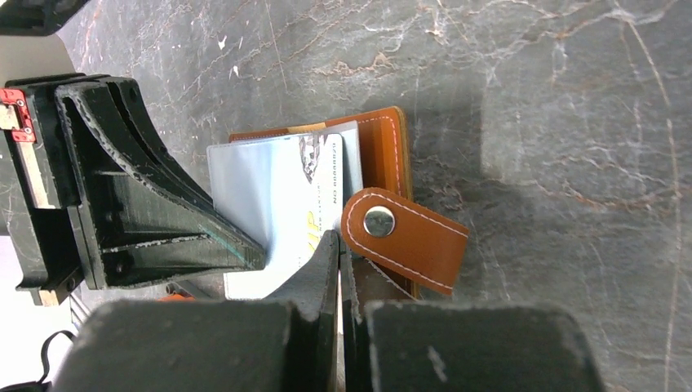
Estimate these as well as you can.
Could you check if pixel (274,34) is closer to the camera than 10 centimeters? no
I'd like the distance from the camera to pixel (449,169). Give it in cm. Seen from the camera, pixel (449,169) lies at a depth of 14.1 centimeters.
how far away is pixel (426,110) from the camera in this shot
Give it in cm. The range from the camera to pixel (426,110) is 14.5 centimeters.
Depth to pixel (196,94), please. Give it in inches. Pixel (196,94) sits 10.5 inches from the camera.
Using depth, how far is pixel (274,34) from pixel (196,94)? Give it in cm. The vector from pixel (274,34) to pixel (196,94) has a length of 9.9 centimeters.
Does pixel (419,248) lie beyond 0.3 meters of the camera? no
